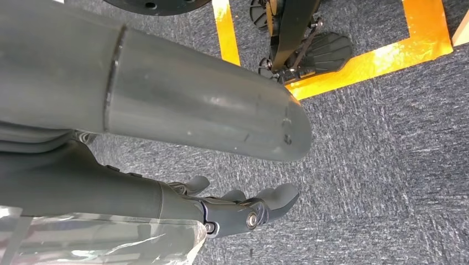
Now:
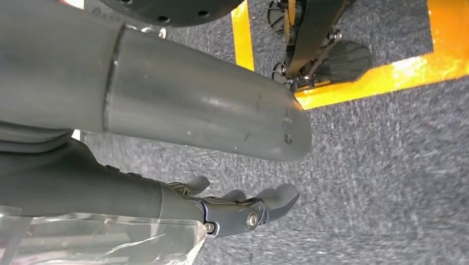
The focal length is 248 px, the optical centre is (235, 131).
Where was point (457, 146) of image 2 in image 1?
[438, 124]
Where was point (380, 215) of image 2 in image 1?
[372, 198]
